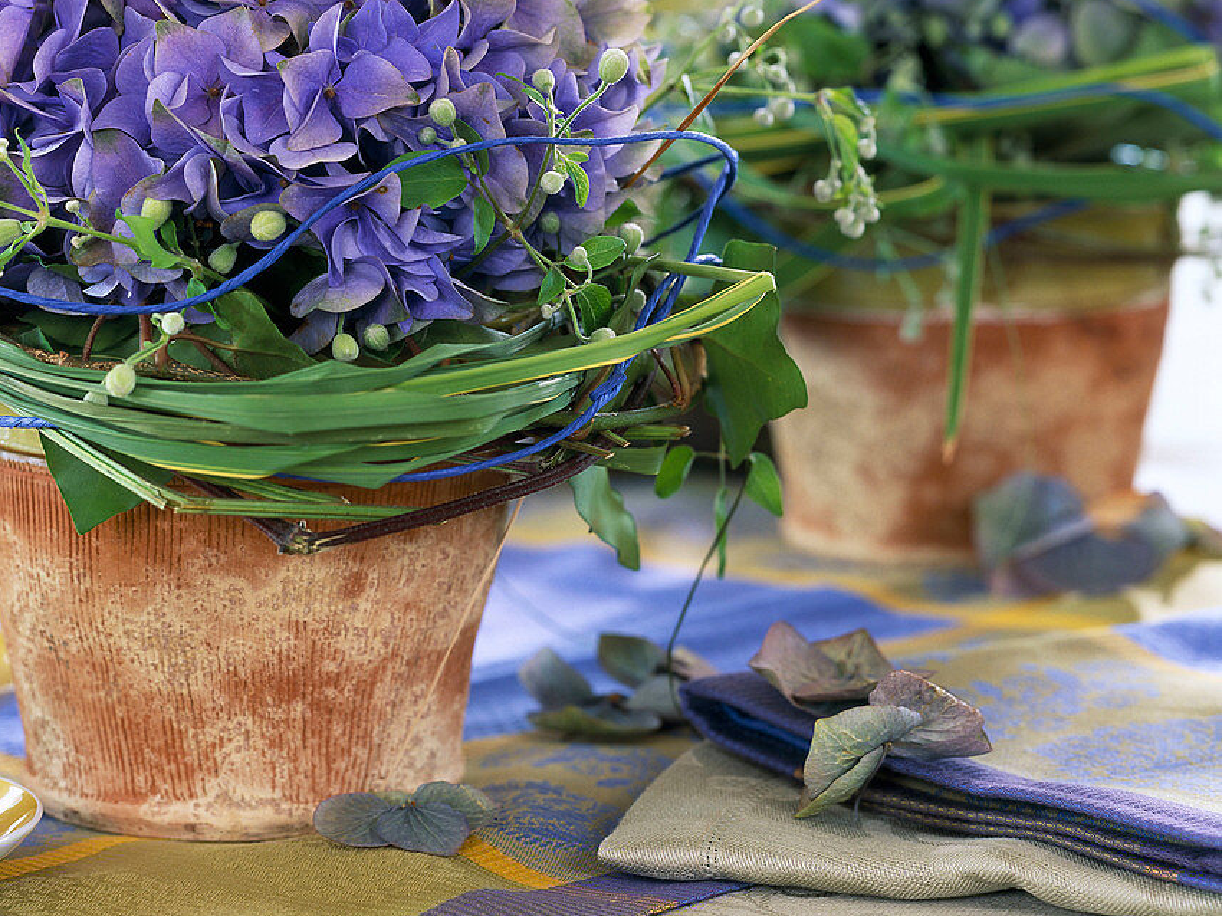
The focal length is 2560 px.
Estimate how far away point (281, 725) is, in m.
0.631
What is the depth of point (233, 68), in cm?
58.4
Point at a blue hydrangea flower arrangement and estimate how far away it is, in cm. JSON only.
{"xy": [283, 200], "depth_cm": 58.9}
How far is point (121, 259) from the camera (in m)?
0.590
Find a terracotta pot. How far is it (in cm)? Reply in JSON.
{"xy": [226, 655], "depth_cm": 62.3}
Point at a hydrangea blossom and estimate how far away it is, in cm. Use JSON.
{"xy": [273, 78], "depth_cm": 58.9}
